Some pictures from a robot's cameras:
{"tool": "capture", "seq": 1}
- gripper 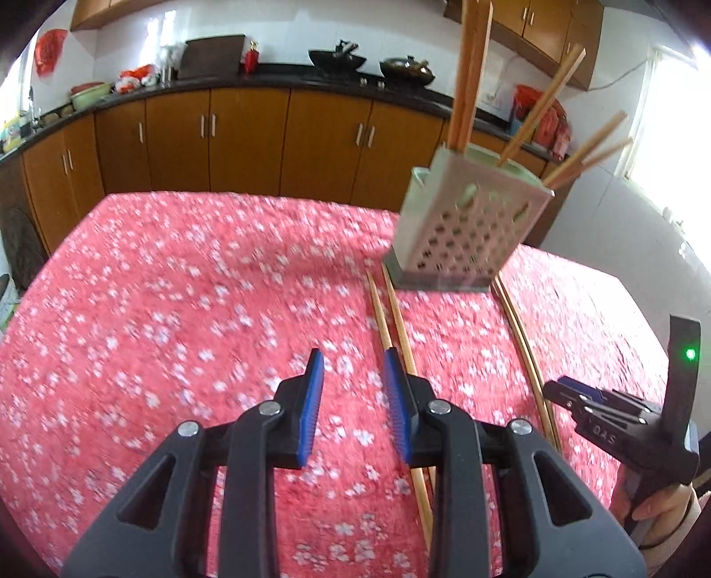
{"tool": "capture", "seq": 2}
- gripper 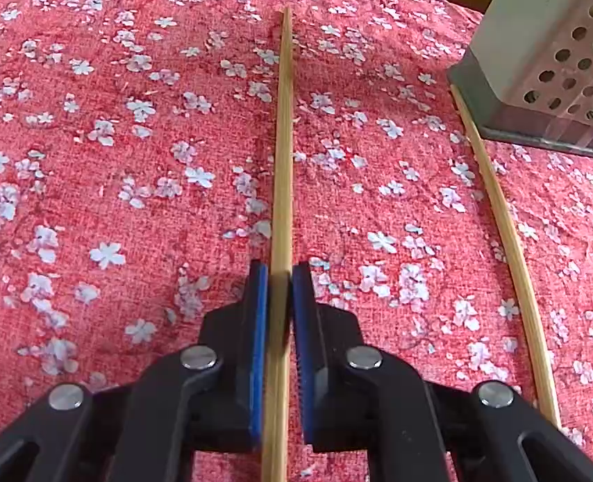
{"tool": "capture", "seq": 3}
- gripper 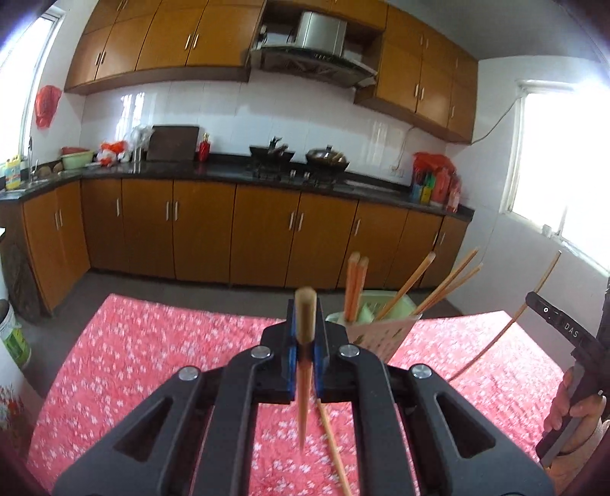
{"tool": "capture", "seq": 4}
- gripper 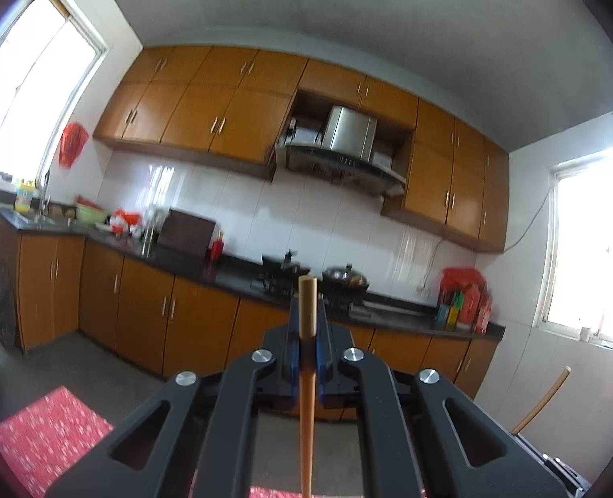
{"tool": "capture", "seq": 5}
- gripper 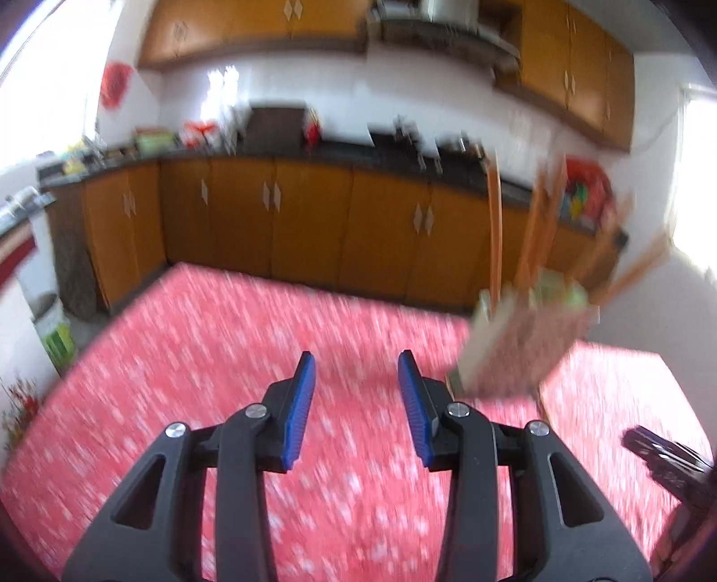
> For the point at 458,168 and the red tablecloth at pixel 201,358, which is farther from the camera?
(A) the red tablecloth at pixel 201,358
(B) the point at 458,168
(B)
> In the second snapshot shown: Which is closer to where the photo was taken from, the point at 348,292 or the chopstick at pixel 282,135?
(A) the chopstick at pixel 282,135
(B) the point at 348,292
(B)
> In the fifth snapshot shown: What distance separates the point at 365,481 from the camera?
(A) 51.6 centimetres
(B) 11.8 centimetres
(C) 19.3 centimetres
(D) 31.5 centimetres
(C)
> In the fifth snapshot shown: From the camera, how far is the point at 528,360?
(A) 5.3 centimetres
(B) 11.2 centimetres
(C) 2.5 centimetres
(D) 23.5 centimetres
(D)
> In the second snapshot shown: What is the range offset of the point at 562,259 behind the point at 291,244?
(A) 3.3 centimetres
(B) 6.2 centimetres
(A)
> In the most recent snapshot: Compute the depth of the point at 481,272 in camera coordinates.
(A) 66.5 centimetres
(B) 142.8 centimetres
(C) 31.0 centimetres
(B)
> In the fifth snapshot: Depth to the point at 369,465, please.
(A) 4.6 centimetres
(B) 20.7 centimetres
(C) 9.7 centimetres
(B)
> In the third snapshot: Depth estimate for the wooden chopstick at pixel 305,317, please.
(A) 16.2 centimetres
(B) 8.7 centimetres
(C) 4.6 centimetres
(B)
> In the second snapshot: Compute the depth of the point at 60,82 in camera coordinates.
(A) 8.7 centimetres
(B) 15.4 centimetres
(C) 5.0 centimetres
(B)
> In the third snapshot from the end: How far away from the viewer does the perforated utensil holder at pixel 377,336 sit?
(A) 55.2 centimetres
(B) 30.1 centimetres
(B)
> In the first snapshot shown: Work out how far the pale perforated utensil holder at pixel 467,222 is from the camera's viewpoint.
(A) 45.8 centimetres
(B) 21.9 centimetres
(B)
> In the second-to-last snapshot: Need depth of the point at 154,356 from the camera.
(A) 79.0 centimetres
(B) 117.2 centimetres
(B)
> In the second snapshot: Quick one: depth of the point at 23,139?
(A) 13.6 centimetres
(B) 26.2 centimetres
(A)
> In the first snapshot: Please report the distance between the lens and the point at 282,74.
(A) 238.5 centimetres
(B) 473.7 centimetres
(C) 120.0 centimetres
(C)
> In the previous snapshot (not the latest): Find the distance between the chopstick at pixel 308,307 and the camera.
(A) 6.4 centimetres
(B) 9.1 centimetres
(B)
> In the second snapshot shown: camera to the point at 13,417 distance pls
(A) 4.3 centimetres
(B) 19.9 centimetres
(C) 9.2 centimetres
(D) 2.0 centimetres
(C)
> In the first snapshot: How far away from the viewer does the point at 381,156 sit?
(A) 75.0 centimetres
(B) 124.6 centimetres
(B)
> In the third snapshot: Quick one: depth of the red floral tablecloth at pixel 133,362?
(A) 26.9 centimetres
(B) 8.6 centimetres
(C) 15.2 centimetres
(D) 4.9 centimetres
(A)
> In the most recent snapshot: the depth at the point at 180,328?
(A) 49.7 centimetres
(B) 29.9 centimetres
(B)
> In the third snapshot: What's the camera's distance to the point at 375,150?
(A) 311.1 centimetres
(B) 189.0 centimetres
(B)
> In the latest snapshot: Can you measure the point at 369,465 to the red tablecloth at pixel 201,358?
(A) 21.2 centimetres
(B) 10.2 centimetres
(A)
